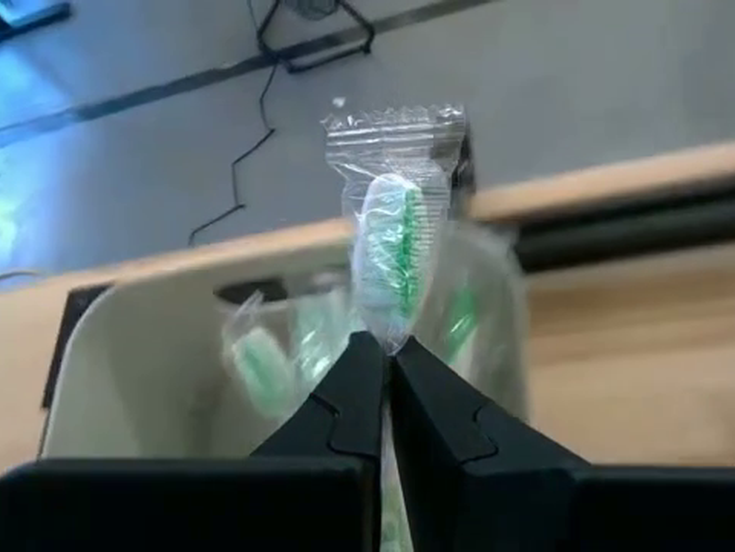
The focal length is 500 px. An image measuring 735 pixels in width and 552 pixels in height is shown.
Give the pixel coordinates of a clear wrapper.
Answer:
(397, 216)

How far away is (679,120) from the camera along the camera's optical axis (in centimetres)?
116.4

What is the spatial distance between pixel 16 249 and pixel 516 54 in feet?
5.596

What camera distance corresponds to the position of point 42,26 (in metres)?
2.264

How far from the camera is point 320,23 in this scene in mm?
1645

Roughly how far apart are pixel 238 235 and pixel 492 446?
1.371 m

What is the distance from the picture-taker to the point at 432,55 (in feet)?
4.821

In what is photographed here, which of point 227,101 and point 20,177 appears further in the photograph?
point 20,177

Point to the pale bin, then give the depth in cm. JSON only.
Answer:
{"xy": [138, 368], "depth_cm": 16.7}

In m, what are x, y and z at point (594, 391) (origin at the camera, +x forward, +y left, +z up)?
(0.180, -0.080, -0.041)

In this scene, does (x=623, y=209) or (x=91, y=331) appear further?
(x=623, y=209)

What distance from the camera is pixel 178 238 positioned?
1430mm

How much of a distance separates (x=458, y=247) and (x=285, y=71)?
5.443ft

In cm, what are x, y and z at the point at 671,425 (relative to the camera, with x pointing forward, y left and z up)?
(16.9, -10.1, -5.0)

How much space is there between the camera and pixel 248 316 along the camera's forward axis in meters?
0.159

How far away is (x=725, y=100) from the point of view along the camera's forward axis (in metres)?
1.156

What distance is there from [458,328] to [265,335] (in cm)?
6.2

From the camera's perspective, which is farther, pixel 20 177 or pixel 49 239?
pixel 20 177

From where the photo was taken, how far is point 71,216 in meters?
1.610
